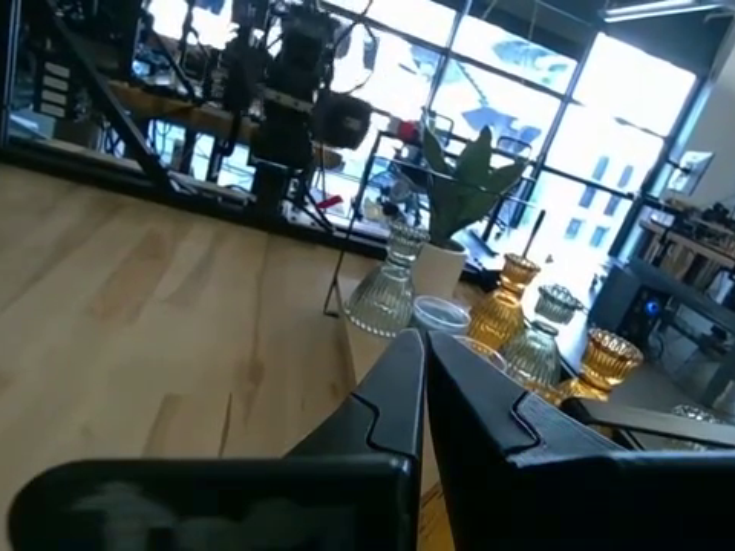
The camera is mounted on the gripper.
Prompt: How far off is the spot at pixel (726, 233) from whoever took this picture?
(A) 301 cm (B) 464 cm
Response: (A) 301 cm

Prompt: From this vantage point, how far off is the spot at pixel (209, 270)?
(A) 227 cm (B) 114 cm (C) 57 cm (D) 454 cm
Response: (C) 57 cm

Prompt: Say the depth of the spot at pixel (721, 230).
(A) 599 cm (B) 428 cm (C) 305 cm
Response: (C) 305 cm

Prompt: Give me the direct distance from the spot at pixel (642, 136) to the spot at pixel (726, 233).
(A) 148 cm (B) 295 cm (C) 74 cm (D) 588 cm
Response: (A) 148 cm

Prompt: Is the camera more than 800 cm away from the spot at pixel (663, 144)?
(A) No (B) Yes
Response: (A) No

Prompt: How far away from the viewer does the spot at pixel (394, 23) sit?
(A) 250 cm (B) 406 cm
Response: (B) 406 cm

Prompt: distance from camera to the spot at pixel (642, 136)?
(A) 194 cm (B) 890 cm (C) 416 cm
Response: (C) 416 cm

